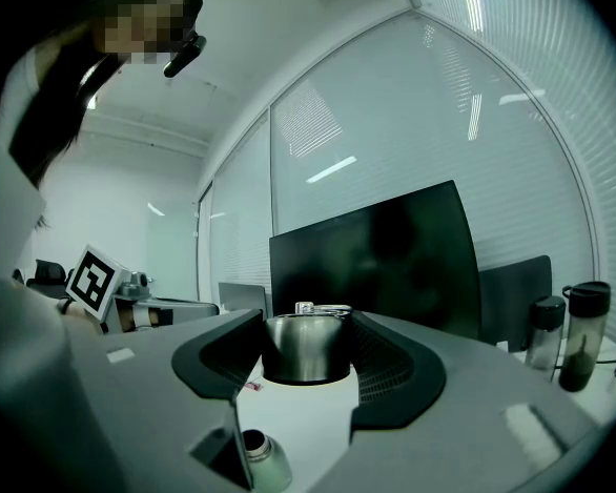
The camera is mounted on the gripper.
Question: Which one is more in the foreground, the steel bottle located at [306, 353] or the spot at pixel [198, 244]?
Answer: The steel bottle located at [306, 353].

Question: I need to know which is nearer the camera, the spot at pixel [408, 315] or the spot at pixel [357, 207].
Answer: The spot at pixel [408, 315].

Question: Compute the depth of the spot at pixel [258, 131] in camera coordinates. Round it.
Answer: 112 centimeters.

